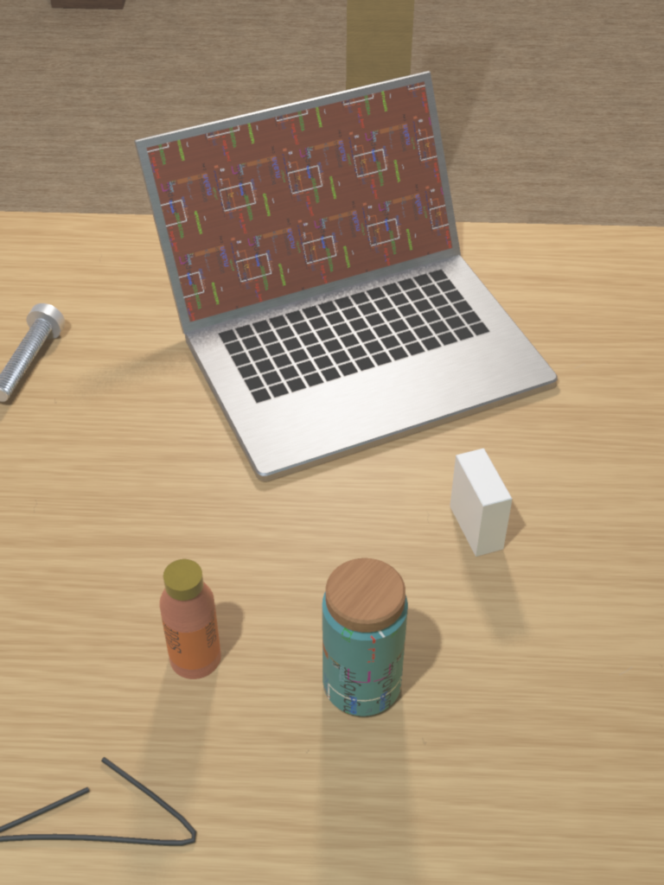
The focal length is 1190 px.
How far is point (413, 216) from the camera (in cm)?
131.1
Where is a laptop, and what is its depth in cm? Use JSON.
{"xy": [329, 276], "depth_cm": 129.4}
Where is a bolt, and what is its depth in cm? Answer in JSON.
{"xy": [40, 330], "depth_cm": 123.4}
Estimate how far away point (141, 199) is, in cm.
298.6
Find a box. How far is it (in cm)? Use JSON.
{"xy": [480, 502], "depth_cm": 102.4}
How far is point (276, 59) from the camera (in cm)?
343.9
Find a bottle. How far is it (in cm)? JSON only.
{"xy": [189, 620], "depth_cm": 92.6}
